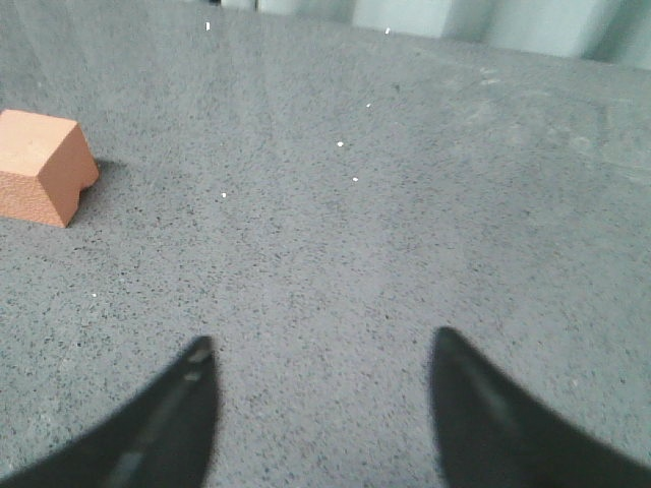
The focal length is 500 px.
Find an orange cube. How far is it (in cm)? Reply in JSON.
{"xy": [48, 165], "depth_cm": 37.1}
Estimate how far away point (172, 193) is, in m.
0.450
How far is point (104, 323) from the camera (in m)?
0.363
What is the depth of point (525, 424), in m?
0.075
